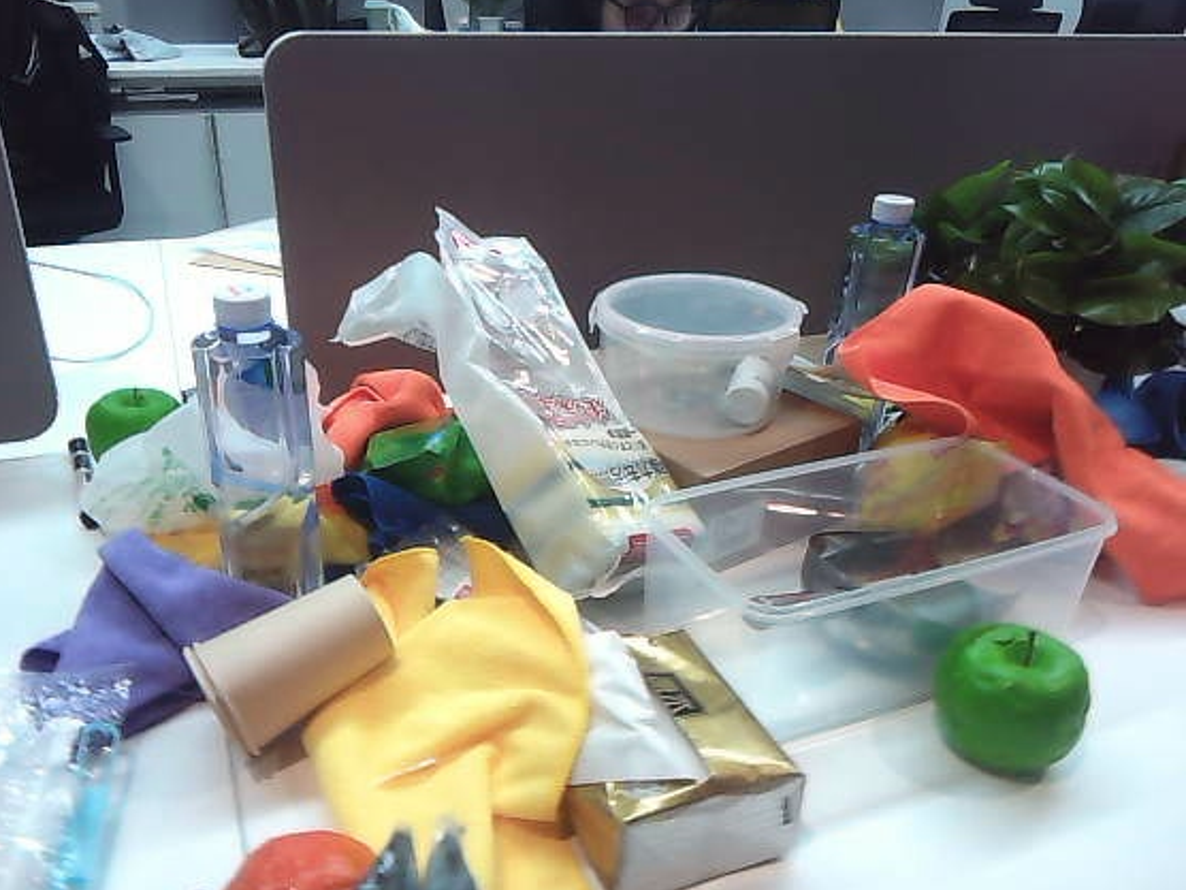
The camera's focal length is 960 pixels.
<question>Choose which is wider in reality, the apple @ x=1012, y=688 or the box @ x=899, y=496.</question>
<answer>The box</answer>
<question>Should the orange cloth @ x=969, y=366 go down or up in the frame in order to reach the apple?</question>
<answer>Down</answer>
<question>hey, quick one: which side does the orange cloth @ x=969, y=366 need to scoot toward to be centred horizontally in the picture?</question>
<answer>Left</answer>
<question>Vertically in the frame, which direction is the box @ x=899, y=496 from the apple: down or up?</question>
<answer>Up</answer>
